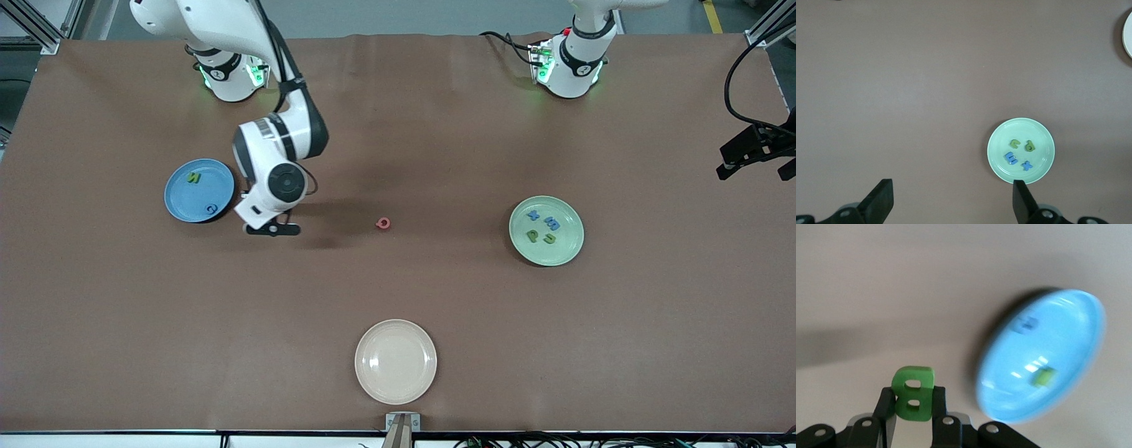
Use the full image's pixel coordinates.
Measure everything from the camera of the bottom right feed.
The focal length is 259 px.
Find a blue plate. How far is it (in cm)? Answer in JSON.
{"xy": [1061, 326], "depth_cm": 34.6}
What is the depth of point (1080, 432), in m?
0.541
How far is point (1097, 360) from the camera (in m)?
0.441
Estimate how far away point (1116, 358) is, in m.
0.468
